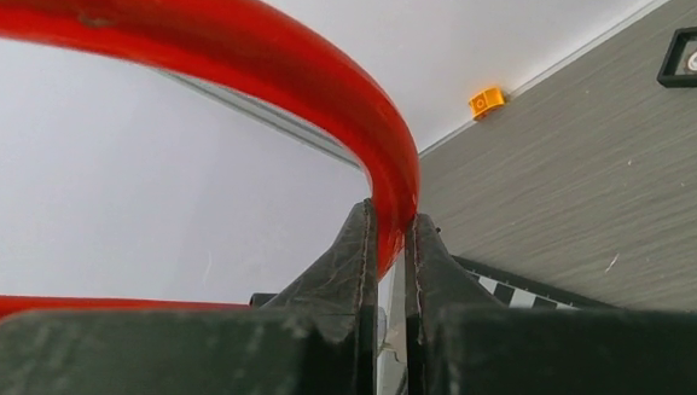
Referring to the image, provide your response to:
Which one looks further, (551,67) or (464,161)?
(464,161)

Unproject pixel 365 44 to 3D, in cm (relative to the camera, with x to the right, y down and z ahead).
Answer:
(2.8, -24.4, 81.8)

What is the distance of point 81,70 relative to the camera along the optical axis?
0.845 meters

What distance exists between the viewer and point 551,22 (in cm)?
71.3

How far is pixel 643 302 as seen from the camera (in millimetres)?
508

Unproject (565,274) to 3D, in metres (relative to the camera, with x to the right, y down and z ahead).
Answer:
(0.261, 0.093, 0.606)

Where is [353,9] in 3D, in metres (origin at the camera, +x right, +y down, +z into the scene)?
(0.008, -0.280, 0.763)

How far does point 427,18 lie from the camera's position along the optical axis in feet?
2.467

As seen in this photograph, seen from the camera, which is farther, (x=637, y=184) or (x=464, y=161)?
(x=464, y=161)

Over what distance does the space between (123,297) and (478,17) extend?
2.105 ft

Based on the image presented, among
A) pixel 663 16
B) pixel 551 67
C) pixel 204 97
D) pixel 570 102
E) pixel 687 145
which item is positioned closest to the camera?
pixel 687 145

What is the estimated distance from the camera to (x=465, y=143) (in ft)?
2.921

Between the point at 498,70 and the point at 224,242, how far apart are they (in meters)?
0.523

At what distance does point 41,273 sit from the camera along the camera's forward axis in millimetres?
727

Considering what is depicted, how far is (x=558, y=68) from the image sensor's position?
29.66 inches

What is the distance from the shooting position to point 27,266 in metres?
0.721

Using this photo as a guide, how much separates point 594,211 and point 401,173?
555mm

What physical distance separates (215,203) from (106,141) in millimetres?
186

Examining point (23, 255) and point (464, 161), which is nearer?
point (23, 255)

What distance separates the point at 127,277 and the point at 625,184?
26.58 inches

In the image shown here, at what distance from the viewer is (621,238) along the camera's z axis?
21.88 inches

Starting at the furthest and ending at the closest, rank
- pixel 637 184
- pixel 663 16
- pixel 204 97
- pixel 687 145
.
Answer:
pixel 204 97 → pixel 663 16 → pixel 637 184 → pixel 687 145

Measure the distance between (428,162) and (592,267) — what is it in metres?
0.443
